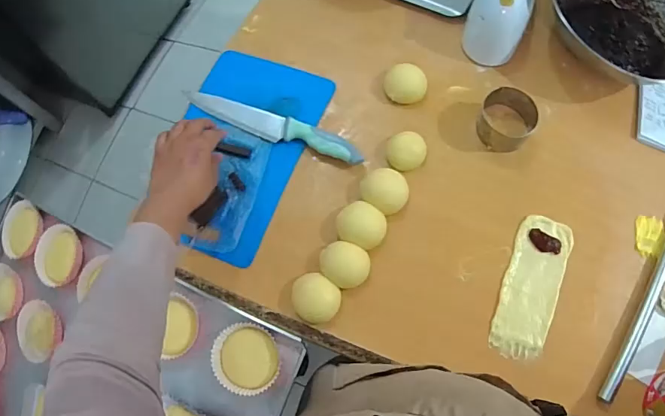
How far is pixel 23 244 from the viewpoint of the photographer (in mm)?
645

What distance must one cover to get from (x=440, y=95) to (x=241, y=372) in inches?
18.61

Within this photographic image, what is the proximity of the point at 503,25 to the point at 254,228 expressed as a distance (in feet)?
1.467

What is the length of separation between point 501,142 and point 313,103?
27.1 cm

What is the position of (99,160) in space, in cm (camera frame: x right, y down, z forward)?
(-82.6, -20.0, 148.5)

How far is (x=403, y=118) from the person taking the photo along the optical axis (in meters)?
0.650

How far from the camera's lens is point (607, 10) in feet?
2.198

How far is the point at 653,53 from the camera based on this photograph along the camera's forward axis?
620 millimetres

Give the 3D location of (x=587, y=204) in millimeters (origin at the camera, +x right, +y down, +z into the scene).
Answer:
(361, -16, 593)

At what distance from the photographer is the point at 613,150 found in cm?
61.3

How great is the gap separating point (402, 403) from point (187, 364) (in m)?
0.375

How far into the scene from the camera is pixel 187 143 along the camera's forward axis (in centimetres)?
50.7

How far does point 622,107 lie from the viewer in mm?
636

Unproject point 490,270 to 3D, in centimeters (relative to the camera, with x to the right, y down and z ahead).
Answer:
(20.7, 8.1, 57.9)

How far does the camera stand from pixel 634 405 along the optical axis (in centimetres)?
50.0

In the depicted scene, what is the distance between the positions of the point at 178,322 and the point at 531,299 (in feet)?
1.558

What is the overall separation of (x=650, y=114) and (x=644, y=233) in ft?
0.696

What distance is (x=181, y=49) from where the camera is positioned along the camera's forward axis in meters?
1.582
